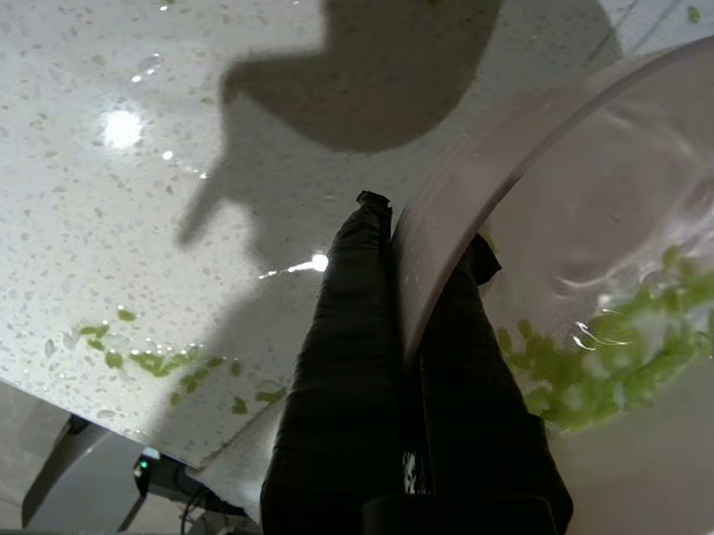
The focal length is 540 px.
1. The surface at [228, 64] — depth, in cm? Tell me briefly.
The surface at [228, 64] sits 22.0 centimeters from the camera.
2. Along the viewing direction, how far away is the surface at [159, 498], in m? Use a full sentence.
Relative to the camera, the surface at [159, 498] sits at a depth of 1.060 meters.
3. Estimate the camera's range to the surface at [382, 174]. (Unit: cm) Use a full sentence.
From the viewpoint of this photo, the surface at [382, 174] is 25.8 centimeters away.
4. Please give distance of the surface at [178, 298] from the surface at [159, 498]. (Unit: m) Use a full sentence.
The segment joining the surface at [178, 298] and the surface at [159, 498] has a length of 0.971 meters.
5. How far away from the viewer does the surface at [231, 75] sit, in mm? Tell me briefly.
The surface at [231, 75] sits 222 millimeters from the camera.
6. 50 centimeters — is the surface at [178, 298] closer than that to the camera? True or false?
true
